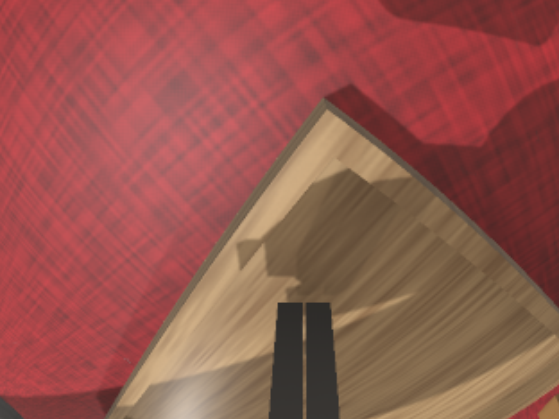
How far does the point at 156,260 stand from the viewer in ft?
0.312

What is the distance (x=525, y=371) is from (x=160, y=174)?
0.586 ft

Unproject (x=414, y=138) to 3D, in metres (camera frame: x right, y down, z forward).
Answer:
(0.032, -0.017, 0.072)

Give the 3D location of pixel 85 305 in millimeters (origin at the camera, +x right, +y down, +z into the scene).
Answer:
(-77, 37, 110)

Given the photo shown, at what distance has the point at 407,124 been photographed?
7.0cm

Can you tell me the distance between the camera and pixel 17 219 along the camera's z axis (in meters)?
0.093

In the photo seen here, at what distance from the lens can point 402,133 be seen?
0.235ft

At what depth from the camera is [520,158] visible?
0.233 feet

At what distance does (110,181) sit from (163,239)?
23 mm

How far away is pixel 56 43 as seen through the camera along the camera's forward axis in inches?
2.55

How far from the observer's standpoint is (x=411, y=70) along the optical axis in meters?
0.064

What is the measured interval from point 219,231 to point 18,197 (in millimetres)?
74

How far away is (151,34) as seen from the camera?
6.4 cm

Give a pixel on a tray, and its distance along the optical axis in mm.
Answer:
(389, 319), 97 mm
